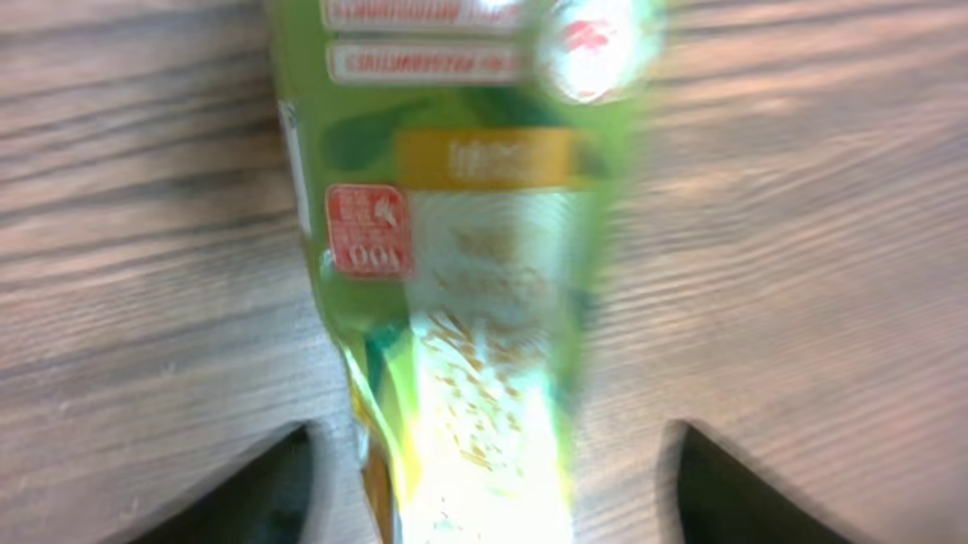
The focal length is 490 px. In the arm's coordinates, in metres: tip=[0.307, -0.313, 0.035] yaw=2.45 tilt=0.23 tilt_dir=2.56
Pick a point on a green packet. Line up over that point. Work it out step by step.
Green packet: pixel (484, 348)
Going straight down, the gripper lands at: (481, 446)
Gap right in the image ≈ 0.000 m
Gap up in the image ≈ 0.023 m
Image right, in the arm's axes = (cos(yaw), sin(yaw)) = (cos(2.45), sin(2.45)) = (-0.770, 0.638)
Image up, in the arm's axes = (-sin(yaw), cos(yaw)) = (-0.638, -0.770)
Move = gap right * image right + gap up * image up = 0.000 * (-0.770, 0.638) + 0.023 * (-0.638, -0.770) = (-0.015, -0.018) m
Goal = tip + move = (0.307, -0.313) + (-0.015, -0.018) = (0.292, -0.331) m
Length of the move = sqrt((-0.015)^2 + (-0.018)^2) = 0.023 m
Lined up before the move (within 0.02 m)? 0.023 >= 0.02, so no
